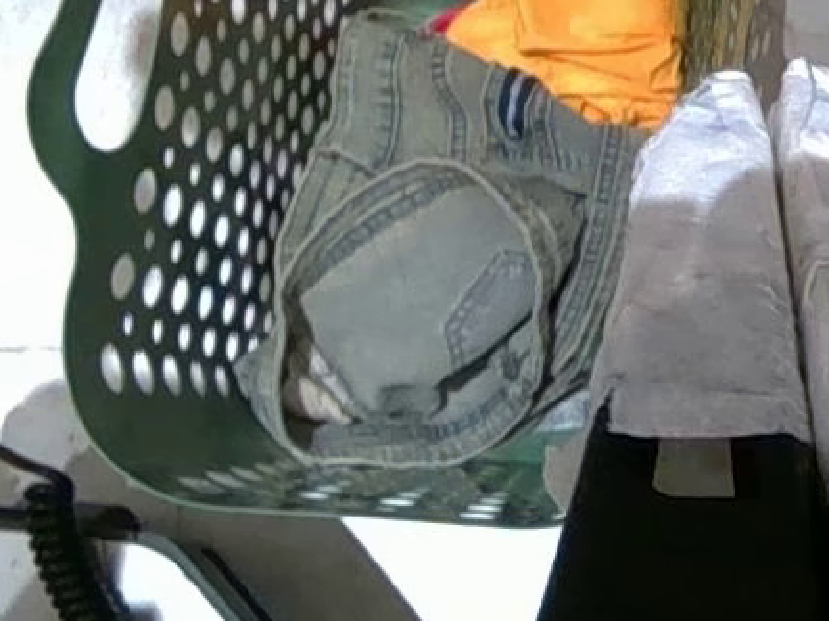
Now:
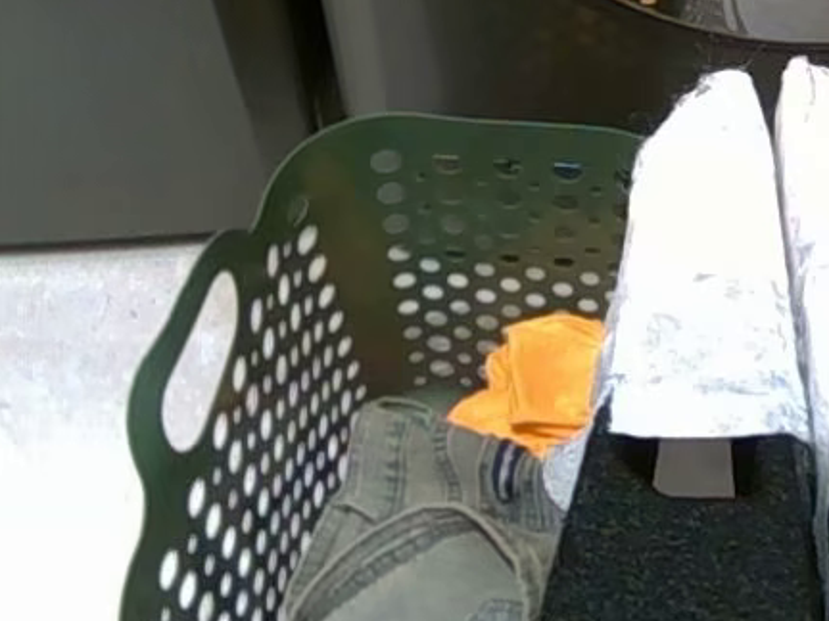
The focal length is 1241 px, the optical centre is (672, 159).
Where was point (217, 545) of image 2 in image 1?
[183, 227]
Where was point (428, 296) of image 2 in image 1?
out of view
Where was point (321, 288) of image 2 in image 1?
out of view
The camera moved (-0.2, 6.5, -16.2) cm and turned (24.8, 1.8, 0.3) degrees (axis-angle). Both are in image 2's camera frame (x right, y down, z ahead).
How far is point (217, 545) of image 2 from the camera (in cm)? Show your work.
Same point in image 1: (183, 227)
Lens distortion: small
With the camera's turn undone = (183, 227) rotated by (-24.8, -1.8, -0.3) degrees = (71, 826)
Parallax in y = 826 - 545 = 281 px
Pixels from centre = 826 - 159 = 667 px
Depth = (focal length * move down - pixels from centre * move ahead) / parallax = (1241 * 6.5 - 667 * (-16.2)) / 281 = (8066.5 - (-10805.4)) / 281 = 18871.9 / 281 = 67.2 cm
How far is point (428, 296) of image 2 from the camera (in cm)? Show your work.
Same point in image 1: out of view, so can't triangulate
Depth ~ 90.3 cm
